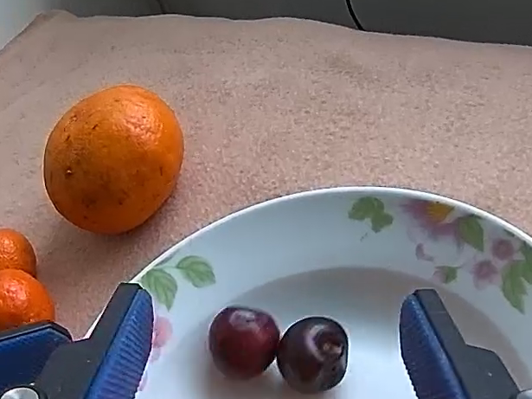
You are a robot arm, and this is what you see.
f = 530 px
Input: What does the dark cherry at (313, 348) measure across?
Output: It's about 2.2 centimetres across.
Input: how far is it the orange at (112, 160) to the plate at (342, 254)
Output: The distance is about 10.3 centimetres.
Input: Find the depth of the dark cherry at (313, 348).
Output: It's roughly 15.4 centimetres from the lens.
